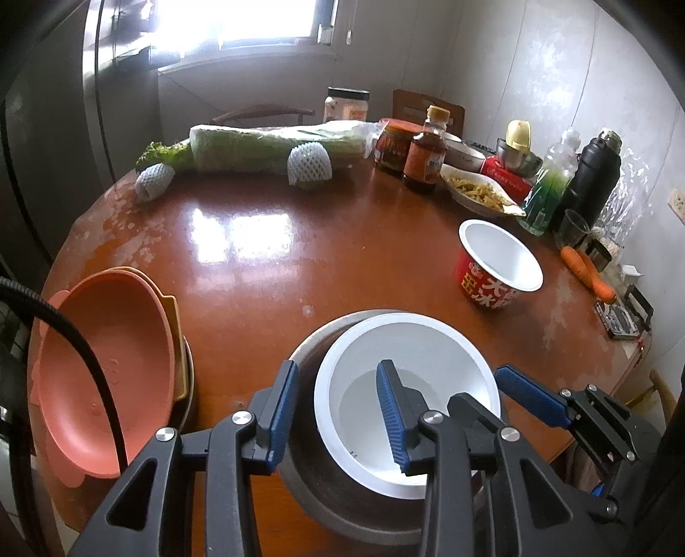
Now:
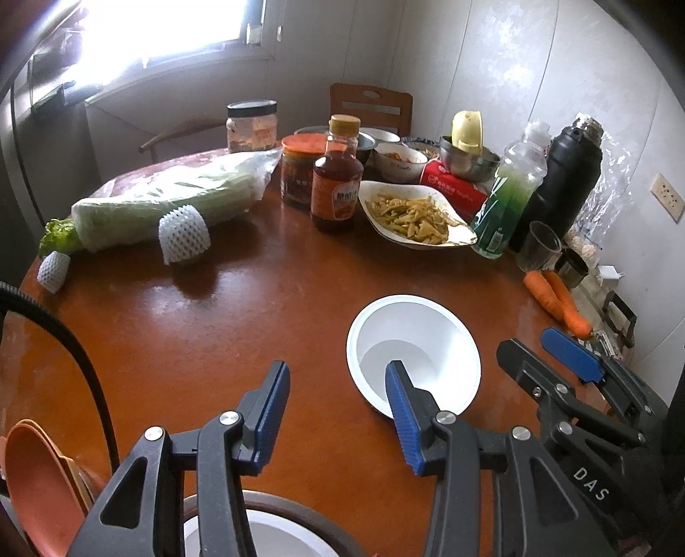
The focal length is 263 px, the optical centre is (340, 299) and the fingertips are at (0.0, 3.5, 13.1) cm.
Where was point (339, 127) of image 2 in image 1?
[435, 113]
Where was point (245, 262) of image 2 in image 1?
[347, 203]
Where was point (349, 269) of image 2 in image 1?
[431, 221]
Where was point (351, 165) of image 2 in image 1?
[440, 143]
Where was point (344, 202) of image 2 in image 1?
[433, 169]
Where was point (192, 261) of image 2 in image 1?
[314, 186]
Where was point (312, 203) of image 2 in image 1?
[406, 167]
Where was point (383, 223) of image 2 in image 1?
[459, 191]
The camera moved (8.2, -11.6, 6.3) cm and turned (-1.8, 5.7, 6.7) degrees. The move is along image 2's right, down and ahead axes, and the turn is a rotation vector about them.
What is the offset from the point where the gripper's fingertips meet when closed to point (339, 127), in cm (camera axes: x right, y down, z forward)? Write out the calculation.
Same point in image 1: (435, 113)
Lens distortion: too large to triangulate
Depth ≈ 24.7 cm
Right of the camera ≈ -0.1 cm
Down from the camera ≈ -19.1 cm
Offset = (right, down, depth) - fingertips = (-0.1, -19.1, 24.7) - (0.0, 3.5, 13.1) = (-0.1, -22.6, 11.6) cm
Between the fingers? no
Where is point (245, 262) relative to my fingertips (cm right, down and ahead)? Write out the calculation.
Same point in image 1: (347, 203)
Lens distortion: too large to triangulate
Depth ≈ 29.2 cm
Right of the camera ≈ -11.1 cm
Down from the camera ≈ -4.3 cm
Offset = (right, down, depth) - fingertips = (-11.1, -4.3, 29.2) - (0.0, 3.5, 13.1) = (-11.1, -7.8, 16.1) cm
Between the fingers? no
